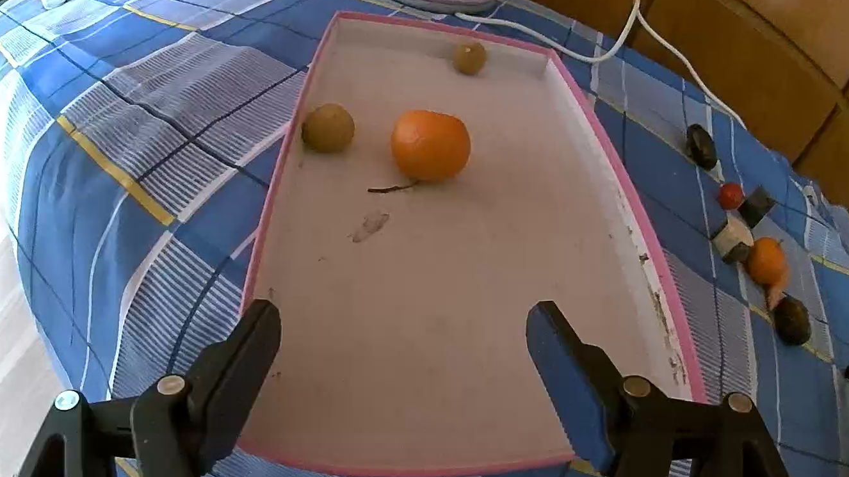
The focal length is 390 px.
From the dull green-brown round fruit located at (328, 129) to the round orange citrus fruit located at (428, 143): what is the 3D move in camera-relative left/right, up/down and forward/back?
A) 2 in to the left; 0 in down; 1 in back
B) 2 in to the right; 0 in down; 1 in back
B
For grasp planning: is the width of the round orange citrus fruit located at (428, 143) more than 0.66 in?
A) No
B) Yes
B
